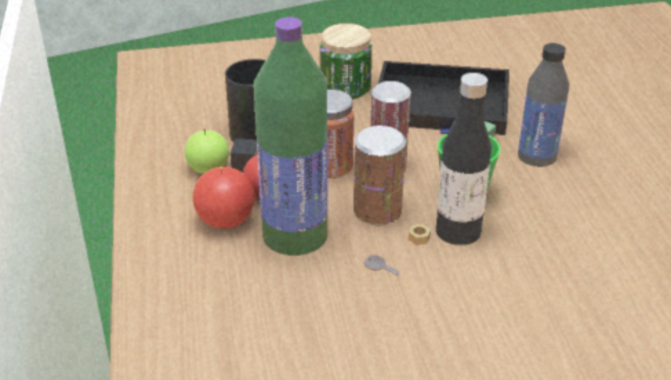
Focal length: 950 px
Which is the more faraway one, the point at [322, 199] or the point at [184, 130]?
the point at [184, 130]
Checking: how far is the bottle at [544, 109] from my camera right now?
approximately 1.34 m
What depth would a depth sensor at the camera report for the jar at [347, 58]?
approximately 1.50 m
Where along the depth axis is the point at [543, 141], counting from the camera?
approximately 1.37 m
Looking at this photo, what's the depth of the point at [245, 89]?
approximately 1.38 m
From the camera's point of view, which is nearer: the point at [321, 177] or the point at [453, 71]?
the point at [321, 177]
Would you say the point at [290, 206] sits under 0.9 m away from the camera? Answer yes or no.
no
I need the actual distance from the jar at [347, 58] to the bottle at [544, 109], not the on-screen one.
approximately 0.33 m
